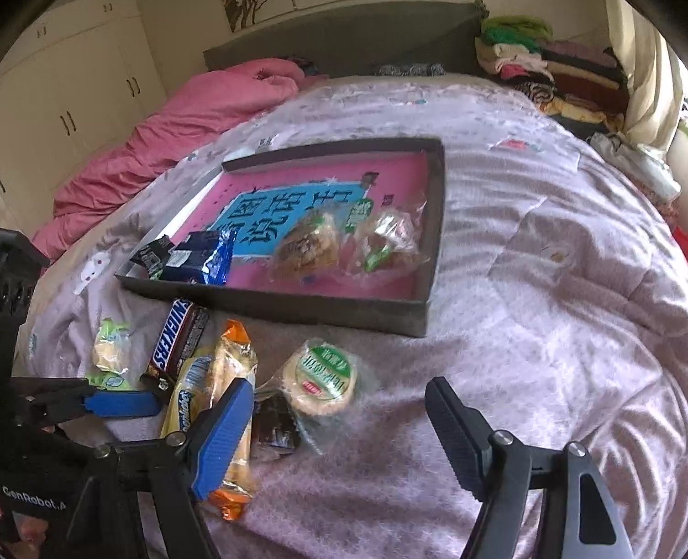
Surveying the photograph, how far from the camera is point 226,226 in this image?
0.904 ft

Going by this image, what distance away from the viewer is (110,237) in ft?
1.155

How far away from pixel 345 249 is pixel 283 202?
14.4 cm

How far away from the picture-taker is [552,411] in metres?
0.100

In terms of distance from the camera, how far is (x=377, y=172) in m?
0.279

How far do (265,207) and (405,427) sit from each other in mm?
247

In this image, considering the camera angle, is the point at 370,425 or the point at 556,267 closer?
the point at 370,425

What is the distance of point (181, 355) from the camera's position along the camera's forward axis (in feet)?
0.537

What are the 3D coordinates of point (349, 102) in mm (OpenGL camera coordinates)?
(17, 478, -645)

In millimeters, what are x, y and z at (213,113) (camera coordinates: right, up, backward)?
(-379, 506, -663)

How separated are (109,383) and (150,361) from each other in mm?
53

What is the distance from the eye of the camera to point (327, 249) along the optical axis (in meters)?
0.167

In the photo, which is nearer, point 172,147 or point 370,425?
point 370,425

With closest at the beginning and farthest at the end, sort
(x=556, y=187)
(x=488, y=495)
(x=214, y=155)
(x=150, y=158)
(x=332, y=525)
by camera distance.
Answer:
(x=488, y=495) < (x=332, y=525) < (x=556, y=187) < (x=214, y=155) < (x=150, y=158)

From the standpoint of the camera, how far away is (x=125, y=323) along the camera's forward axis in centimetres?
20.2

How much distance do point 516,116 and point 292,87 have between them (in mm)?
894

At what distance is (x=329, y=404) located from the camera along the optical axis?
0.383 feet
